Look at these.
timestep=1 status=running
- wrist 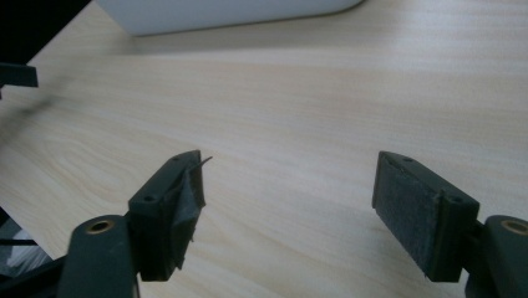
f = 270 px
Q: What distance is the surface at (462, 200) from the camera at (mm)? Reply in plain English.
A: Roughly 64 millimetres from the viewpoint.
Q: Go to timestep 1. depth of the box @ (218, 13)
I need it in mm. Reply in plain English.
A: The camera is 248 millimetres from the box @ (218, 13).
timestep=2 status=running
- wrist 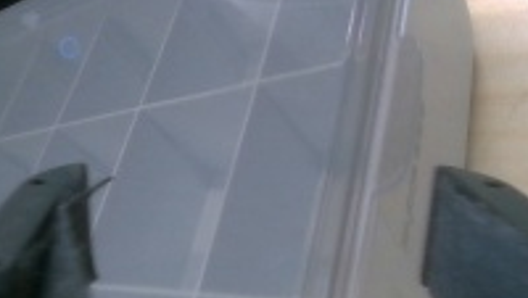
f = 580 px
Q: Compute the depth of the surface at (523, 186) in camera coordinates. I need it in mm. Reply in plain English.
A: Around 202 millimetres.
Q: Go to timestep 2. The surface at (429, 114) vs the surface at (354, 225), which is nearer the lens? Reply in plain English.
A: The surface at (354, 225) is in front.
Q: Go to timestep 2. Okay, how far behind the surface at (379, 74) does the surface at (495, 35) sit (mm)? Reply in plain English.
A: My estimate is 83 millimetres.
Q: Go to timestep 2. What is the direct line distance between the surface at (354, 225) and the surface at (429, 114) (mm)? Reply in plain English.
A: I get 61 millimetres.
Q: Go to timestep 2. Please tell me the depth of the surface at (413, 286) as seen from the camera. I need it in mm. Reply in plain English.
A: 164 millimetres.
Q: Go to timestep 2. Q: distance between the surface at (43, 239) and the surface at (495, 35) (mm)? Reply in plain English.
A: 211 millimetres or so.
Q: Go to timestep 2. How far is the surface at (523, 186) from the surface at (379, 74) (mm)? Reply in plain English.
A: Just about 80 millimetres.
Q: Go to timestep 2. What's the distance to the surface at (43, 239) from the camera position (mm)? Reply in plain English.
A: 77 millimetres, roughly.
